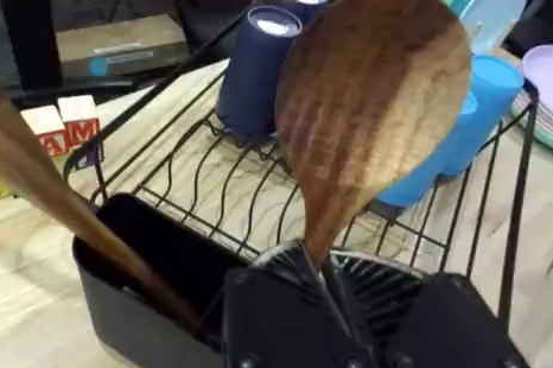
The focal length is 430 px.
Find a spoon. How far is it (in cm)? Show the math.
Position in the image: (375, 107)
Edge pixels: (292, 49), (413, 168)
Size in pixels = √((413 − 292)² + (168 − 49)²) = 170 px
Physical size ≈ 7.0 cm
Distance from the camera = focal length × physical size / size in pixels = 430 × 7.0 / 170 = 17.7 cm
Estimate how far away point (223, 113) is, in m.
0.436
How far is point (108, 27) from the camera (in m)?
1.925
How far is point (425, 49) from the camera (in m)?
0.172
